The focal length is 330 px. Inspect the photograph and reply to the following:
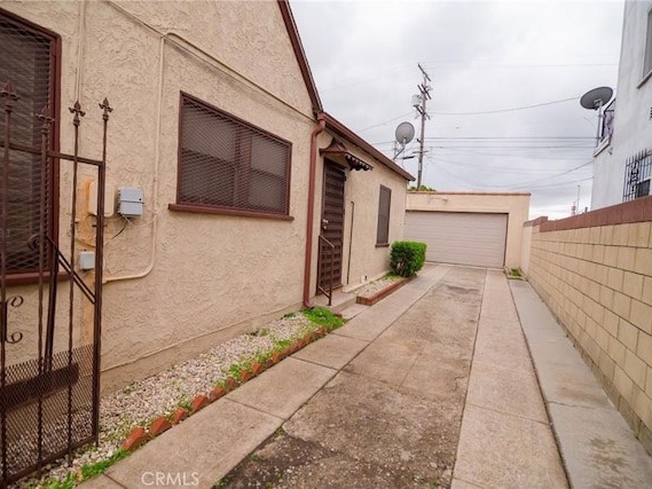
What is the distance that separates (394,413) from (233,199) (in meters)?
2.82

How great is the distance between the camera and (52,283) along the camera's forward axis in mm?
2014

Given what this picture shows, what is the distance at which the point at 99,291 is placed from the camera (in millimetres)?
2145

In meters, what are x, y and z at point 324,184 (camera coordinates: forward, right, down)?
(5.87, -0.01, -1.06)

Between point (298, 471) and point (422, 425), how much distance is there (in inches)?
43.8

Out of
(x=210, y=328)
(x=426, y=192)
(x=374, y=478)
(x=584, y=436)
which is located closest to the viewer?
(x=374, y=478)

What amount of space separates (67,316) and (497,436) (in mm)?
3376

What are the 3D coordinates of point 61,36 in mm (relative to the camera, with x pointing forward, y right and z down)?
(2272, -1768, -1397)

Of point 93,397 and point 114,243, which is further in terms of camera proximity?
point 114,243

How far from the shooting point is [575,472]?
2.17m

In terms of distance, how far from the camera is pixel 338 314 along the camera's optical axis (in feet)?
18.0

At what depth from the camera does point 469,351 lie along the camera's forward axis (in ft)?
14.5

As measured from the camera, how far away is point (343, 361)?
12.7 ft

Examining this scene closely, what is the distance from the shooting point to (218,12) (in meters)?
3.51

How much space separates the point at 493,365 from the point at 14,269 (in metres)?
4.58

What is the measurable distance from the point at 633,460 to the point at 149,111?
4596 millimetres

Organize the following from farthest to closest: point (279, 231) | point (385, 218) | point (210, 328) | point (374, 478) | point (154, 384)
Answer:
point (385, 218) → point (279, 231) → point (210, 328) → point (154, 384) → point (374, 478)

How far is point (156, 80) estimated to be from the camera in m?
2.92

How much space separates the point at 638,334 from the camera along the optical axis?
2716mm

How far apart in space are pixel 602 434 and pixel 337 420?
6.95ft

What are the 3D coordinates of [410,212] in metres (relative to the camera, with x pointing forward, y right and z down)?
(15.41, 4.00, -1.51)

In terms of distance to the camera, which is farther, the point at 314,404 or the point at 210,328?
the point at 210,328

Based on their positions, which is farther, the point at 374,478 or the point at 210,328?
the point at 210,328
